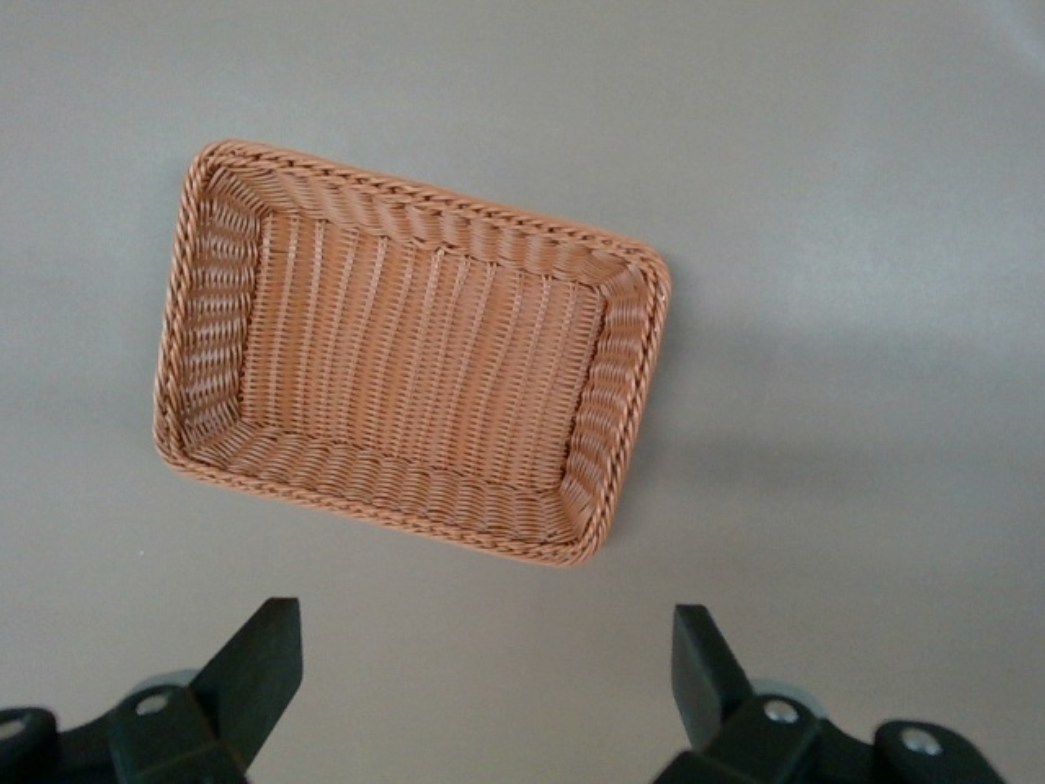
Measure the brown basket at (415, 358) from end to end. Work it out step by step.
Physical size ~ 34.5 cm
Edges: (168, 296), (638, 414)
Apparent size = sqrt((638 - 168)**2 + (414 - 296)**2) = 485 px
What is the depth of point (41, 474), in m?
0.531
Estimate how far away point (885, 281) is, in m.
0.499
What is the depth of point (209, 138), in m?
0.484
